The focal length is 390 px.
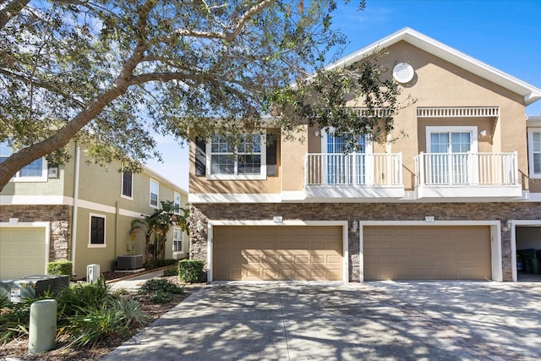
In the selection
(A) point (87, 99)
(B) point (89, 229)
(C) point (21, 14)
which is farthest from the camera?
(B) point (89, 229)

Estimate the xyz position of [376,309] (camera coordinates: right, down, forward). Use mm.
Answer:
(2474, 2996, 9094)

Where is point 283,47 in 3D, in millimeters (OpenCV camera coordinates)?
(242, -2449, 7195)

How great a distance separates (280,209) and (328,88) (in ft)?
19.0

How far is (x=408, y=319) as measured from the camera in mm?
8172

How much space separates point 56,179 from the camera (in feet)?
45.5

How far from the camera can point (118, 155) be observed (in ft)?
37.9

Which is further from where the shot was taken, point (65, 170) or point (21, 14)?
point (65, 170)

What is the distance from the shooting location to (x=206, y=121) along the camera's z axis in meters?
10.9

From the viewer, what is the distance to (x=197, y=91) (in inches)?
387

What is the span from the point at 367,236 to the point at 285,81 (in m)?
7.15

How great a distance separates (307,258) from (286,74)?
7128mm

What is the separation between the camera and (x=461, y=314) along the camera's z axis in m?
8.76

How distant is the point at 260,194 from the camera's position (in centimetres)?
1325

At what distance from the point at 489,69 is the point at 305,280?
9399 mm

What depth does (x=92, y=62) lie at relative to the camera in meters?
9.57

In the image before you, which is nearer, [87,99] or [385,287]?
[87,99]

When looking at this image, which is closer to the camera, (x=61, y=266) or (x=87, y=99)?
(x=87, y=99)

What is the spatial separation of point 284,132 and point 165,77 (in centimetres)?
454

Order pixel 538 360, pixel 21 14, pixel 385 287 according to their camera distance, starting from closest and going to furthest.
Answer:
pixel 538 360 → pixel 21 14 → pixel 385 287

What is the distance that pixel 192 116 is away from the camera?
35.3 feet

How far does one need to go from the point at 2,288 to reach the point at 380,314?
8312 millimetres

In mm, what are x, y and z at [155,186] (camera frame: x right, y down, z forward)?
(-6802, 351, 23156)
